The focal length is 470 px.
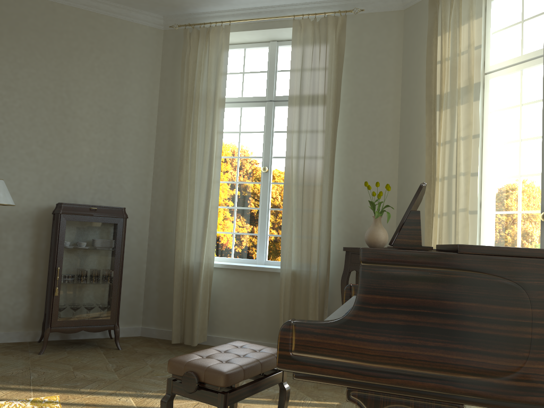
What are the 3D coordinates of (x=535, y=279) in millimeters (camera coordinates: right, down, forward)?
(733, 209, 1312)

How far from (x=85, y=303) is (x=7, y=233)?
3.55ft

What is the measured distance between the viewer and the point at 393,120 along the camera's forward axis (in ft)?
15.1

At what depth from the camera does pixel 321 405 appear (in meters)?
3.35

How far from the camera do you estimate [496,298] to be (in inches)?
52.3

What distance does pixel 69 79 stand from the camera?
195 inches

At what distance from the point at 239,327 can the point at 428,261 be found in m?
3.77

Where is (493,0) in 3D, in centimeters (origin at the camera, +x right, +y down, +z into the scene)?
(194, -178, 412)

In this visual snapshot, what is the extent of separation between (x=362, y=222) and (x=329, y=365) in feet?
10.7

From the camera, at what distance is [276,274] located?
4.83 meters

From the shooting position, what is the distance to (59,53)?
4.93 metres

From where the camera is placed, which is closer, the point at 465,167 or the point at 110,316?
the point at 465,167

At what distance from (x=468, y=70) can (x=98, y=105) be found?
12.1 feet

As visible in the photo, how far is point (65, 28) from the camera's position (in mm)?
4963

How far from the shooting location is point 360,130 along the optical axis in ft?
15.4

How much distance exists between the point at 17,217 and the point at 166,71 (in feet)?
7.32

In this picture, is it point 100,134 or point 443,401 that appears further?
point 100,134

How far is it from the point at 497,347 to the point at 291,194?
11.3 ft

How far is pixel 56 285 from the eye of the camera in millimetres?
4329

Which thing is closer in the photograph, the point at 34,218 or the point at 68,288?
the point at 68,288

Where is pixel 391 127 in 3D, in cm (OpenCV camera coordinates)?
(117, -75, 461)

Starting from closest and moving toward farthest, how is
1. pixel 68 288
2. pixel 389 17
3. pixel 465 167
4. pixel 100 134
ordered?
1. pixel 465 167
2. pixel 68 288
3. pixel 389 17
4. pixel 100 134

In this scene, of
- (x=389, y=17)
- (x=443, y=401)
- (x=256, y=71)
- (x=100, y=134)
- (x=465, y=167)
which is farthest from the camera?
(x=256, y=71)
